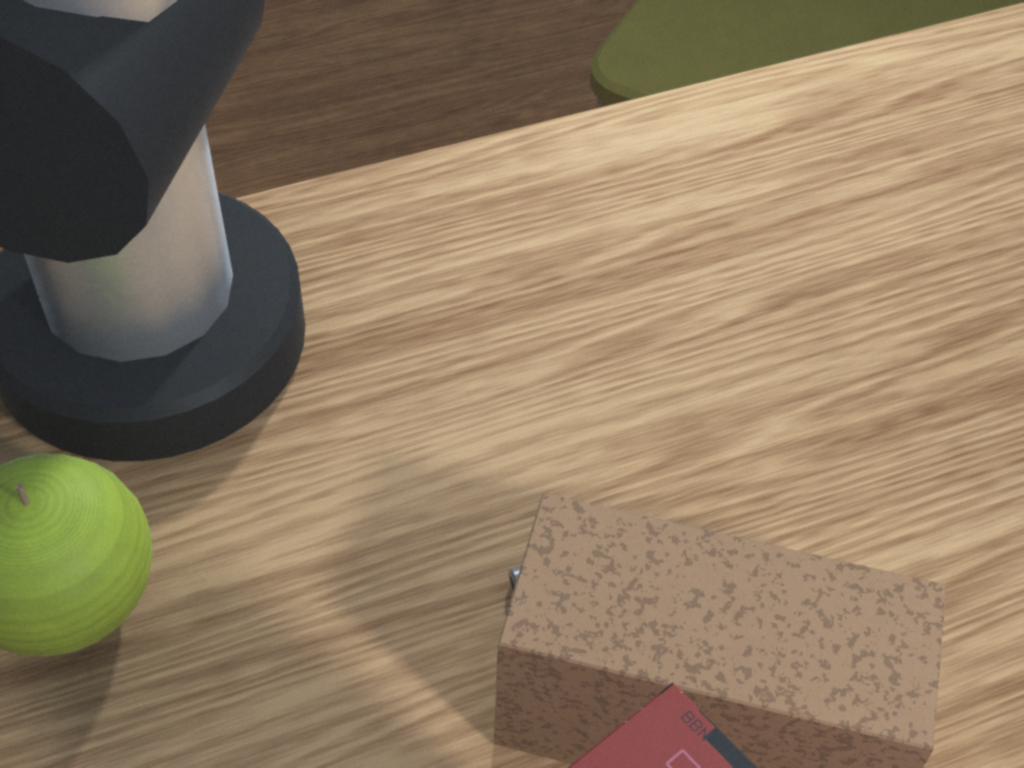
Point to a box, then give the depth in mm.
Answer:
(720, 637), 474 mm

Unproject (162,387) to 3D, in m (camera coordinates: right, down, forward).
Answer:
(-0.142, 0.001, 0.587)

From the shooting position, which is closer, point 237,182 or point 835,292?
point 835,292

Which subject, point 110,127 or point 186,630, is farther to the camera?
point 186,630

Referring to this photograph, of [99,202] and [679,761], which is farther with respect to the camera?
[99,202]

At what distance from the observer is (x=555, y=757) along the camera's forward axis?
20.75 inches

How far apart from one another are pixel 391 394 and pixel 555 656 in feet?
0.64

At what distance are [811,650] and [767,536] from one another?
12.2 cm

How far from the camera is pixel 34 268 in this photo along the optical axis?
0.57 m

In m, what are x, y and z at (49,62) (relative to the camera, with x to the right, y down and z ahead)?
(-0.143, -0.099, 0.446)

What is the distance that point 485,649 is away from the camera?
0.56 meters

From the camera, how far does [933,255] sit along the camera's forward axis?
0.69 meters

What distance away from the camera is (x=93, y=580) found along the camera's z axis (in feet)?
1.68

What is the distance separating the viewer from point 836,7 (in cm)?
140.8

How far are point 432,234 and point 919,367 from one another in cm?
23.4

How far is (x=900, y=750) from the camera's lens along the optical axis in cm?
45.8

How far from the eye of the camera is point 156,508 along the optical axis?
593 mm

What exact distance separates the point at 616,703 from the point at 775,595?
6.4 centimetres
